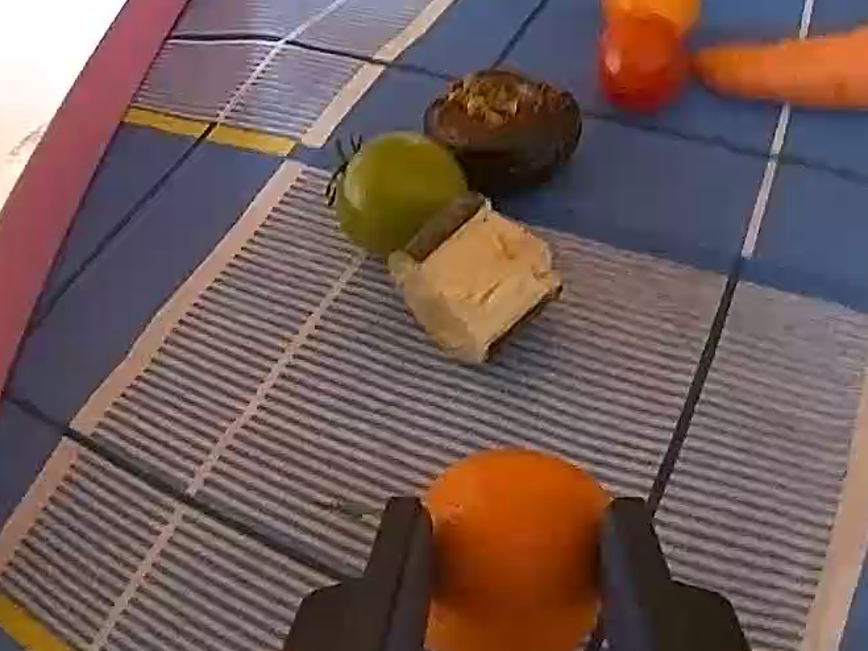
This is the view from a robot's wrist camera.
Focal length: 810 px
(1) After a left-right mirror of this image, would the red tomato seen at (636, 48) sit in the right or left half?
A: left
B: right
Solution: A: left
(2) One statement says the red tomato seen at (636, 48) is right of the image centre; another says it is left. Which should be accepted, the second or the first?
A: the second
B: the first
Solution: B: the first
